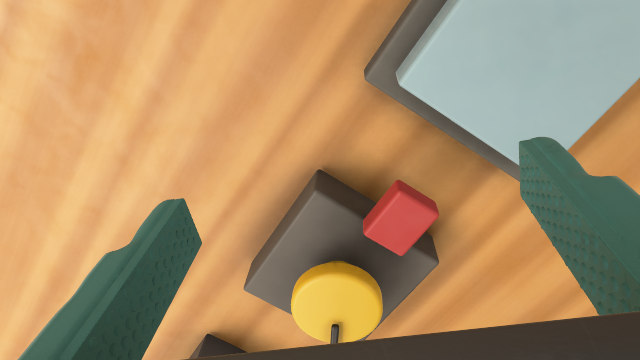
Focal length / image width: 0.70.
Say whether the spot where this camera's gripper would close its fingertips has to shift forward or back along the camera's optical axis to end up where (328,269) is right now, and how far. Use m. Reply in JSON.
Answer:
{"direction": "forward", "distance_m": 0.178}

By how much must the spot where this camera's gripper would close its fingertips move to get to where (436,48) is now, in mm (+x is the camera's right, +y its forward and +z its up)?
(61, 120, 85)

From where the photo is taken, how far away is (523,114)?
28.7cm

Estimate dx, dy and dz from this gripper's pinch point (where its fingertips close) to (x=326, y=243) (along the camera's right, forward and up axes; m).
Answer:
(-0.004, 0.208, -0.045)

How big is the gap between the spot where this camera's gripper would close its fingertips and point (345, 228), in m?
0.203

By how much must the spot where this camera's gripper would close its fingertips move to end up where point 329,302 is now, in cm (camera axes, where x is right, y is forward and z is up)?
(-0.2, 18.4, -8.6)

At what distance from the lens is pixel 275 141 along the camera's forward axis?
366 mm

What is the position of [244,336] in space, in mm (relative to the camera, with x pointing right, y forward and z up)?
(-79, 469, -163)

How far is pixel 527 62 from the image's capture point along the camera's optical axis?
27.3 cm

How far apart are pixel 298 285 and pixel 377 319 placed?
0.065m

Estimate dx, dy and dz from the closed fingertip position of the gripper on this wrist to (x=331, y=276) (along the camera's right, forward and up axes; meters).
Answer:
(-0.001, 0.173, -0.064)

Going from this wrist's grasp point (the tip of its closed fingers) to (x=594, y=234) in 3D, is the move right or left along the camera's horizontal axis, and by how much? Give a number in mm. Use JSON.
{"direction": "right", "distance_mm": 49}

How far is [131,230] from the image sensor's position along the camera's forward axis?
0.416 meters

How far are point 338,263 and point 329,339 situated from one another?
6.5 cm

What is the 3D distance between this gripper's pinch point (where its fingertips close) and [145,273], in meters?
0.067

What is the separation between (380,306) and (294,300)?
0.064 metres

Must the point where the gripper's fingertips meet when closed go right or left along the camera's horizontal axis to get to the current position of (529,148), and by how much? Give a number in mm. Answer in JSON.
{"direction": "right", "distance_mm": 53}

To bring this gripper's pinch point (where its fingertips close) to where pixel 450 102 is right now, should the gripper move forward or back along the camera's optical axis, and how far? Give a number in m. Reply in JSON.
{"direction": "forward", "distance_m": 0.135}

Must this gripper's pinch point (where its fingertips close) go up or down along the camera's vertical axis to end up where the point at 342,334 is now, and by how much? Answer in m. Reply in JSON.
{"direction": "down", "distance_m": 0.114}

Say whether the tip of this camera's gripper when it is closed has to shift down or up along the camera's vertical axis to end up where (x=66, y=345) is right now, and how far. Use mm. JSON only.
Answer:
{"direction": "down", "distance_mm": 31}
